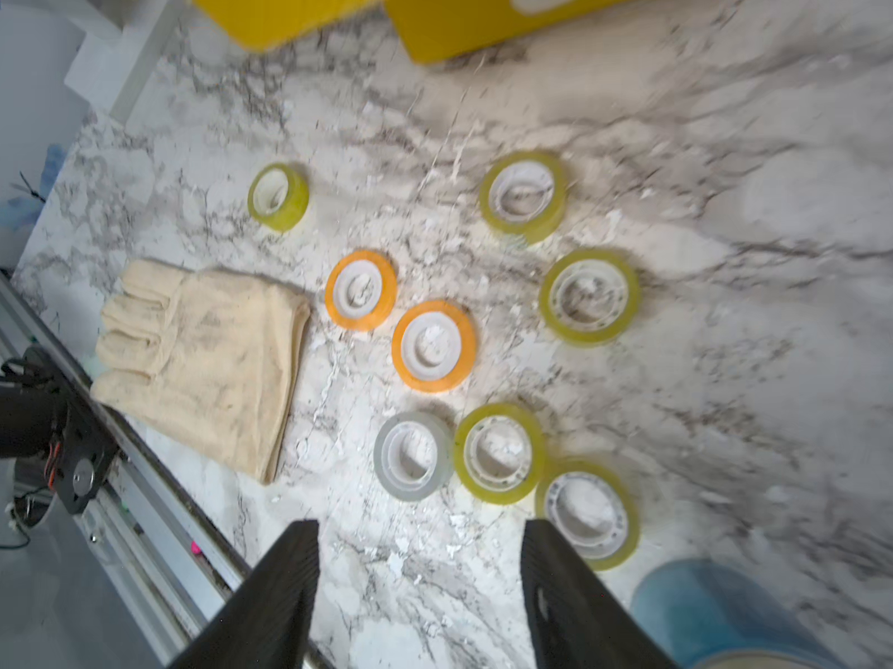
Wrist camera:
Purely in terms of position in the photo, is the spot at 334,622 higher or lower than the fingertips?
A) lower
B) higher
A) lower
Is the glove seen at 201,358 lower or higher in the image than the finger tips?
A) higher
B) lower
A) higher
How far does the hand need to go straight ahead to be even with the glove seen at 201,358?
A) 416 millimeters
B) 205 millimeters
B) 205 millimeters
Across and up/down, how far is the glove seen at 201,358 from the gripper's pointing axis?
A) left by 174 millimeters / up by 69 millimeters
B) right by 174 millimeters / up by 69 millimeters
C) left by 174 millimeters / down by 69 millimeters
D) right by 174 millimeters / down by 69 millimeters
C) left by 174 millimeters / down by 69 millimeters
